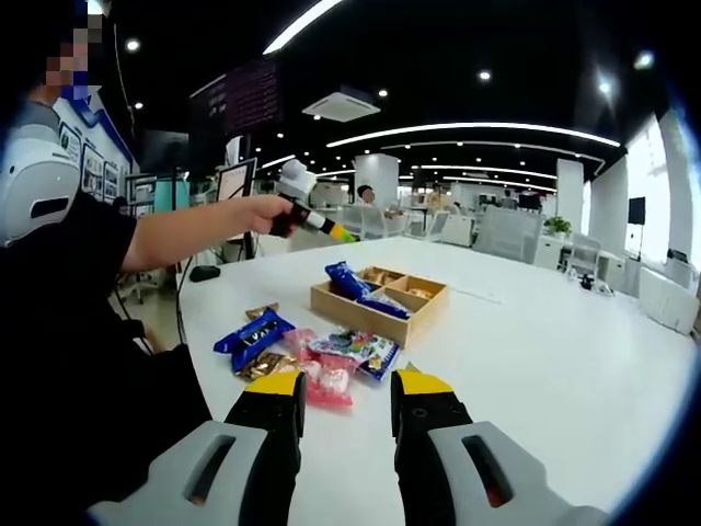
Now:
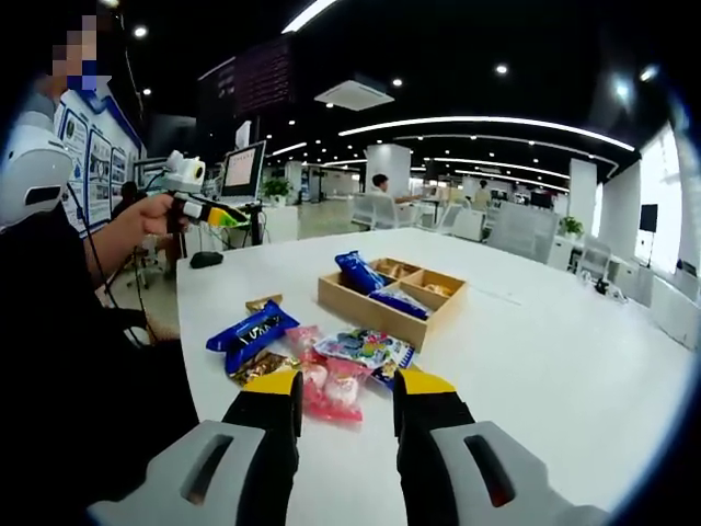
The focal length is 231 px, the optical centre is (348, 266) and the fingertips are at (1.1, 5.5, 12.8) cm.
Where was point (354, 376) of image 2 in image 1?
[344, 368]
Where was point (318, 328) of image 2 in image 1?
[311, 330]
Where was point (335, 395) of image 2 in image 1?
[328, 383]
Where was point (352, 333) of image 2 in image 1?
[341, 334]
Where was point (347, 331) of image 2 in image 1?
[338, 332]
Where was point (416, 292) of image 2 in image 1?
[400, 295]
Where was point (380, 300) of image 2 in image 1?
[366, 304]
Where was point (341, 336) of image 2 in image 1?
[332, 337]
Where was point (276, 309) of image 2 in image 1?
[274, 315]
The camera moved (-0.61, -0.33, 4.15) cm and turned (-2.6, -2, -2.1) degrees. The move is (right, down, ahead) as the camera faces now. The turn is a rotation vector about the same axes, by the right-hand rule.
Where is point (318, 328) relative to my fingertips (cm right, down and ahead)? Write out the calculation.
Match in image 1: (311, 330)
Lens distortion: too large to triangulate
Depth ≈ 29.9 cm
Right of the camera ≈ -4.1 cm
Down from the camera ≈ 8.3 cm
From the fingertips = (right, down, depth) - fingertips = (-4.1, 8.3, 29.9) - (1.1, 5.5, 12.8) = (-5.2, 2.8, 17.1) cm
Would closing now pinch that exact spot? no
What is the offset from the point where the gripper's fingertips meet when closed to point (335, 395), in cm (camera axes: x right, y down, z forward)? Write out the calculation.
Match in image 1: (328, 383)
Lens distortion: large, but it mostly cancels out here
With the camera's turn undone = (328, 383) rotated by (2.6, 2, 2.1) degrees = (332, 369)
Parallax in y = 369 - 395 = -26 px
Pixels from centre = 369 - 266 = 103 px
Depth = (focal length · move down - pixels from centre · move ahead) / parallax = (231 · (-0.33) - 103 · 4.15) / (-26) = (-76.23 - 427.45) / (-26) = -503.68 / (-26) = 19.4 cm
Right of the camera ≈ -1.2 cm
Down from the camera ≈ 12.2 cm
From the fingertips = (right, down, depth) - fingertips = (-1.2, 12.2, 19.4) - (1.1, 5.5, 12.8) = (-2.3, 6.7, 6.6) cm
Would closing now pinch that exact spot? no
